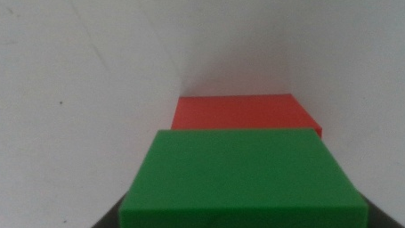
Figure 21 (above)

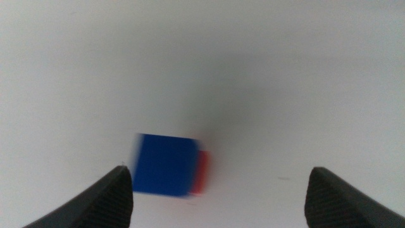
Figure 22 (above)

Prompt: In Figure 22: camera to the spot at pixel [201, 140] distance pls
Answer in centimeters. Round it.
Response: ~39 cm.

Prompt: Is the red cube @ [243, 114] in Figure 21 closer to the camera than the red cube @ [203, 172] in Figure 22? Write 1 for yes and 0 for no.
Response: 1

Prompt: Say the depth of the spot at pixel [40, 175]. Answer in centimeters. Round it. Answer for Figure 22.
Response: ~40 cm.

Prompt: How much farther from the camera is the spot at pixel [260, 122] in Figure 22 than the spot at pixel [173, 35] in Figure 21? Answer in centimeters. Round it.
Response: 22 cm.

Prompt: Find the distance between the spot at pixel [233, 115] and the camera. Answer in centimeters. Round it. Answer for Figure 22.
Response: ~40 cm.

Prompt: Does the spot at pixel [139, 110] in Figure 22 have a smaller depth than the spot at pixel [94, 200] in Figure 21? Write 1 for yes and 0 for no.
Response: 0

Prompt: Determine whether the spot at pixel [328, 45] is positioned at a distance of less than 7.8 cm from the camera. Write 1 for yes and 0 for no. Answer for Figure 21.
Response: 0

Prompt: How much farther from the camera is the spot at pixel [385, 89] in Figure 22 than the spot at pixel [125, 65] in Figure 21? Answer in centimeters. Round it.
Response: 22 cm.

